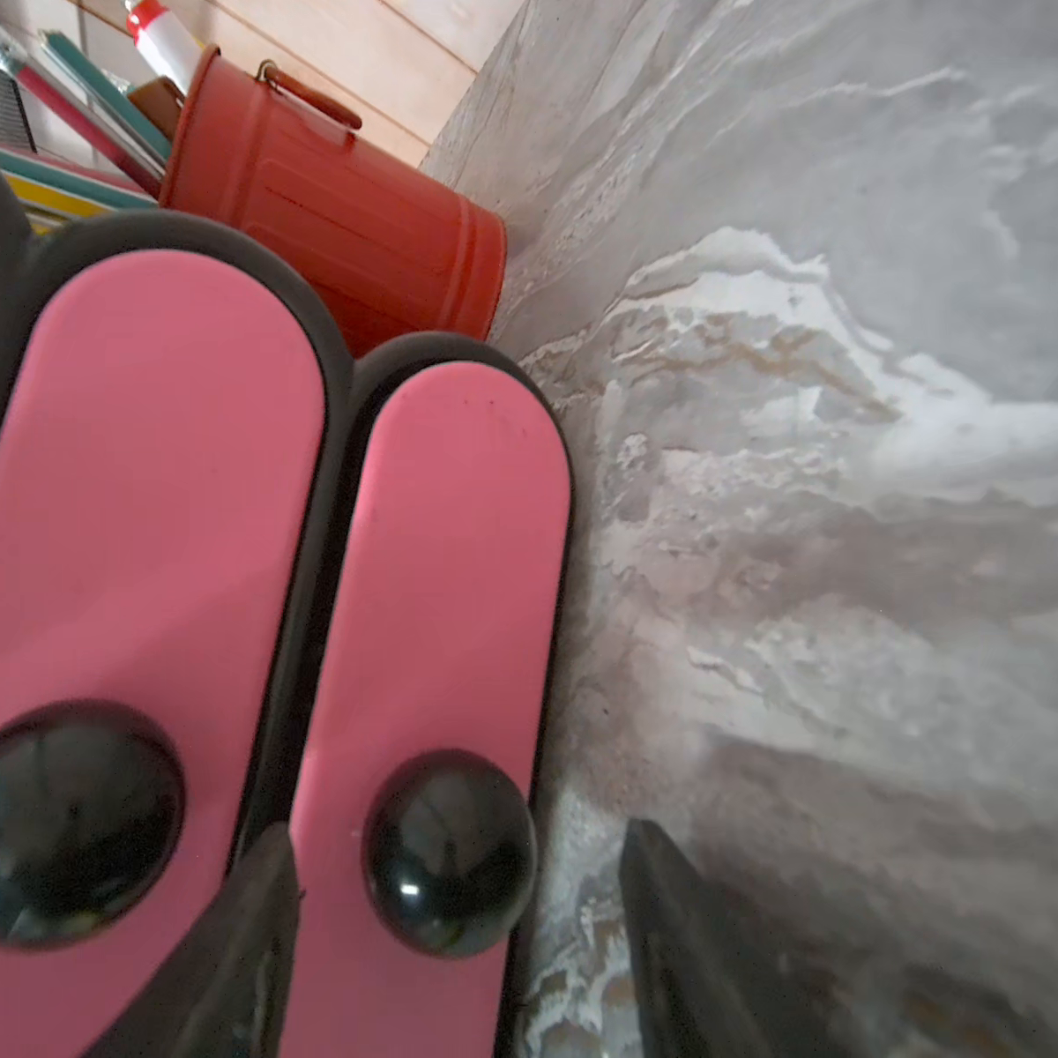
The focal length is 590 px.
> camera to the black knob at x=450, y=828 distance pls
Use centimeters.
10.4
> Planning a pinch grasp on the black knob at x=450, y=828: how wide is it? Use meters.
0.031
